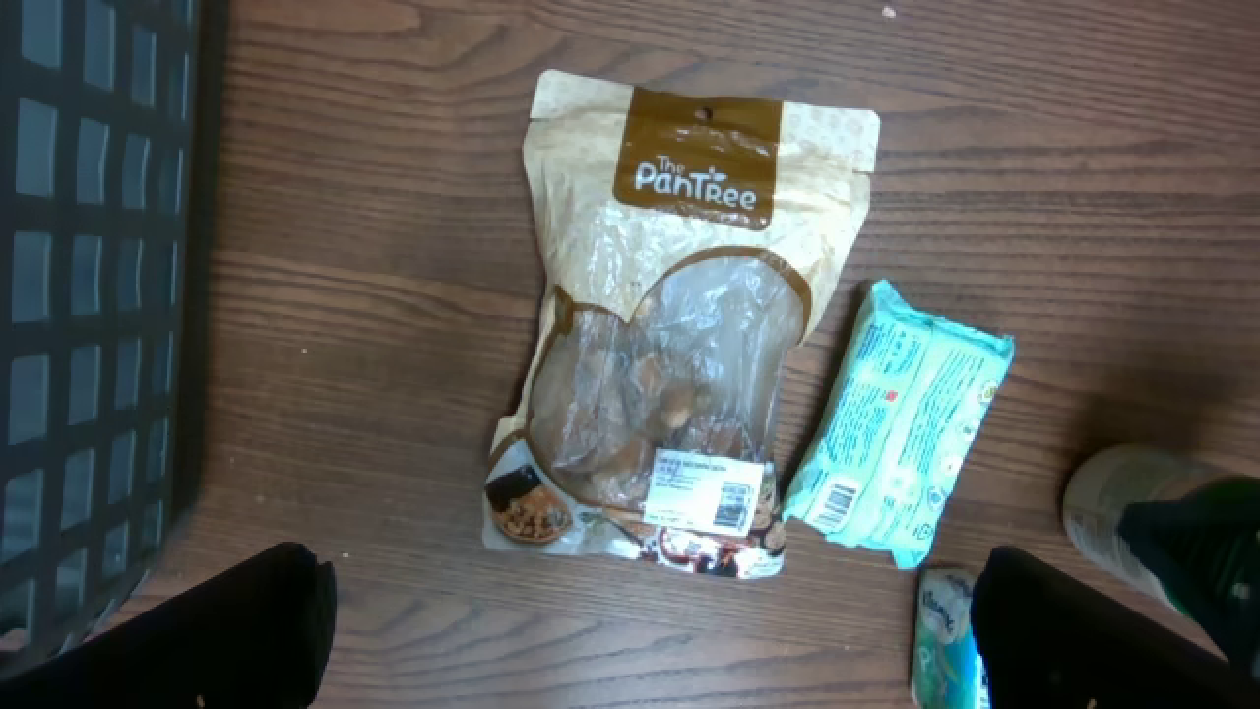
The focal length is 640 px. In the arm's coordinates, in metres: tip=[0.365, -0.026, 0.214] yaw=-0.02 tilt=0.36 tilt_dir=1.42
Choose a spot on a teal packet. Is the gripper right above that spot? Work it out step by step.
Teal packet: pixel (926, 365)
Going straight down, the gripper lands at: (610, 386)
Error right in the image: about 0.145 m
Error up in the image: about 0.011 m
Image right, in the arm's axes = (cos(yaw), sin(yaw)) = (cos(-0.02), sin(-0.02)) = (1.000, -0.020)
Image up, in the arm's axes = (-sin(yaw), cos(yaw)) = (0.020, 1.000)
Move = error right * image right + error up * image up = 0.145 * (1.000, -0.020) + 0.011 * (0.020, 1.000) = (0.145, 0.008) m
Target = tip + move = (0.365, -0.026) + (0.145, 0.008) = (0.510, -0.018) m
Length of the move = sqrt(0.145^2 + 0.008^2) = 0.145 m
Lined up (within 0.02 m)? 0.145 >= 0.02, so no
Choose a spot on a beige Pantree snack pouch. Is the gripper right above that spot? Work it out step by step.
Beige Pantree snack pouch: pixel (701, 193)
Going straight down, the gripper lands at: (610, 386)
Error right in the image: about 0.040 m
Error up in the image: about 0.086 m
Image right, in the arm's axes = (cos(yaw), sin(yaw)) = (cos(-0.02), sin(-0.02)) = (1.000, -0.020)
Image up, in the arm's axes = (-sin(yaw), cos(yaw)) = (0.020, 1.000)
Move = error right * image right + error up * image up = 0.040 * (1.000, -0.020) + 0.086 * (0.020, 1.000) = (0.042, 0.085) m
Target = tip + move = (0.365, -0.026) + (0.042, 0.085) = (0.407, 0.059) m
Length of the move = sqrt(0.042^2 + 0.085^2) = 0.095 m
Lined up (within 0.02 m)? 0.095 >= 0.02, so no
